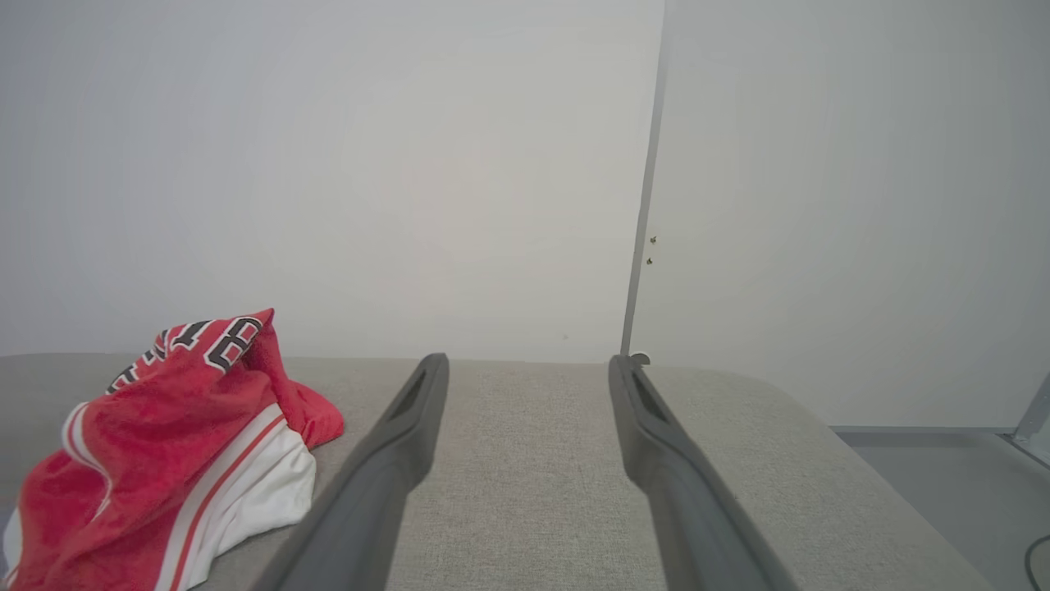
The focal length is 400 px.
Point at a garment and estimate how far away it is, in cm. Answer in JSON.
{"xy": [176, 474], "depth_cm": 21.2}
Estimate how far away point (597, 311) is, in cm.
67.6
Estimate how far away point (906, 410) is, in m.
0.822
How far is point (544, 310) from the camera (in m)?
0.672
